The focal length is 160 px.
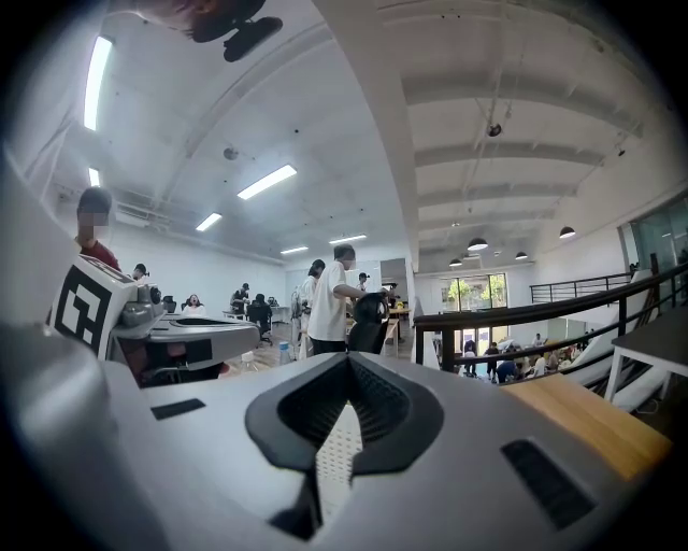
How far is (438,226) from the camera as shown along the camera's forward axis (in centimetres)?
481.5

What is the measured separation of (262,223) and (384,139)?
5148 mm

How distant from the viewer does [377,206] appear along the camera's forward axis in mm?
4342

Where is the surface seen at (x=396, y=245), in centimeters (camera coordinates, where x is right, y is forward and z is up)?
(168.0, 549.0, 97.1)

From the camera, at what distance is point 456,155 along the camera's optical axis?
2.39 metres

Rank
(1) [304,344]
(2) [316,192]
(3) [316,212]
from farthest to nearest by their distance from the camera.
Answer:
(3) [316,212] → (2) [316,192] → (1) [304,344]

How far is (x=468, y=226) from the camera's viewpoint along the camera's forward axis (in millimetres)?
4723

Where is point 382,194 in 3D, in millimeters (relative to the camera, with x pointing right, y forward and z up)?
(868, 3833, 2012)

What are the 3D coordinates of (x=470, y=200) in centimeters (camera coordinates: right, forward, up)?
(329.9, 356.7, 197.2)

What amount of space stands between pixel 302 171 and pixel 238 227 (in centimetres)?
359.6

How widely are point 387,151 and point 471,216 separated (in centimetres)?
507.8

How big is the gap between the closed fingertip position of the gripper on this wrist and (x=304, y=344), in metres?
1.99

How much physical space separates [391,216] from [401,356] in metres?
4.01

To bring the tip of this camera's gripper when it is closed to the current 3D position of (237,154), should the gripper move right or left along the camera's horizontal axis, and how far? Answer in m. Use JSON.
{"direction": "left", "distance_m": 1.371}

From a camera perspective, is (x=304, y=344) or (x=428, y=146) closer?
(x=304, y=344)

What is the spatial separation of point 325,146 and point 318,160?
360 millimetres

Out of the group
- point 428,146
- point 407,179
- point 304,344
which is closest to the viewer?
point 407,179

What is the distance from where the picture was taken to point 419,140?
2.27 metres

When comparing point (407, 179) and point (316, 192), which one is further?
point (316, 192)

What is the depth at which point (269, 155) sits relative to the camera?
245.0 cm

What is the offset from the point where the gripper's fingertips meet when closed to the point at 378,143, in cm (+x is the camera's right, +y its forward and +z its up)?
(55.0, 227.0, 232.6)

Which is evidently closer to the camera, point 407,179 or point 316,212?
point 407,179

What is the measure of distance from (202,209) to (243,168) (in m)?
2.32

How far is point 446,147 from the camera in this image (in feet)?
7.66

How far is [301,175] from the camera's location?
122.16 inches

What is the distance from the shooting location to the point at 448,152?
242.2 centimetres

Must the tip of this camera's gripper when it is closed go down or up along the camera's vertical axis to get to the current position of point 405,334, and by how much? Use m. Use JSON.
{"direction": "down", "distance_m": 1.590}
